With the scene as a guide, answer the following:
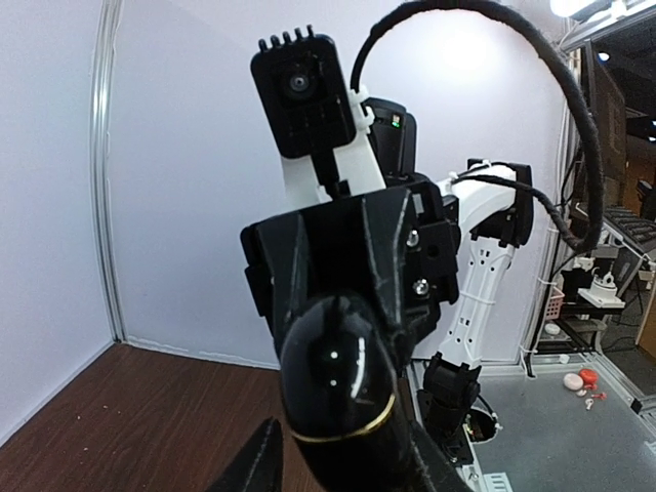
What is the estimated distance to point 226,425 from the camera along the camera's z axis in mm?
522

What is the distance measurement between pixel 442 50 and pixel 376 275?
2.132 ft

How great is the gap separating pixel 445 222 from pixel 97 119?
2.702 ft

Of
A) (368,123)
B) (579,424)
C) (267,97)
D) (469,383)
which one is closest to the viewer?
(267,97)

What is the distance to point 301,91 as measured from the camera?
13.0 centimetres

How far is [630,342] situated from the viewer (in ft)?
7.010

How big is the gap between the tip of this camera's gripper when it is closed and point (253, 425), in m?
0.518

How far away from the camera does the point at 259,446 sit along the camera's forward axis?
0.260 ft

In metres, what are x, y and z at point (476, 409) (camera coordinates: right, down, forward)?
(0.266, 0.293, 0.581)

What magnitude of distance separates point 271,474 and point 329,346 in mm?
48

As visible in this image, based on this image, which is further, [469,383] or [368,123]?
[469,383]

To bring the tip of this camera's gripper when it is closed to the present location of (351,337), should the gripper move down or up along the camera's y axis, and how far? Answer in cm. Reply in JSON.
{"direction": "up", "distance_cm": 3.8}

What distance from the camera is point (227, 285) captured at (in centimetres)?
72.4

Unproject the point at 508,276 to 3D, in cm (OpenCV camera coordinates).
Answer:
(37.0, 4.2, 68.1)

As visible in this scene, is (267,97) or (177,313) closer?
(267,97)

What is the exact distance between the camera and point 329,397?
5.5cm

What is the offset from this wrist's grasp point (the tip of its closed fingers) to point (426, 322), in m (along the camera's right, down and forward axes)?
(0.040, -0.023, 0.058)

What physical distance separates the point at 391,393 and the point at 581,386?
806 mm

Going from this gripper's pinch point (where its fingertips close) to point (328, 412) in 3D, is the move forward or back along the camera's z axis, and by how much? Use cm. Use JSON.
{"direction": "back", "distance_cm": 3.8}

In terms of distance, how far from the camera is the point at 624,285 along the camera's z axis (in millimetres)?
1146

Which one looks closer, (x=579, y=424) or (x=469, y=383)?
(x=469, y=383)

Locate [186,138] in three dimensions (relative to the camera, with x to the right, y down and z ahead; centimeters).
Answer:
(-31.8, -24.8, 65.1)

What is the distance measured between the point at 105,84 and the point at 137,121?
13.9cm

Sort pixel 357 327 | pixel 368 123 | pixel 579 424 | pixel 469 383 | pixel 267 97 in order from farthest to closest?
pixel 579 424 → pixel 469 383 → pixel 368 123 → pixel 267 97 → pixel 357 327

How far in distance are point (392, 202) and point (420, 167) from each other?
54.2cm

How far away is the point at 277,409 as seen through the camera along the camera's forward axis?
580mm

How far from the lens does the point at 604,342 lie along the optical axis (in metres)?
2.199
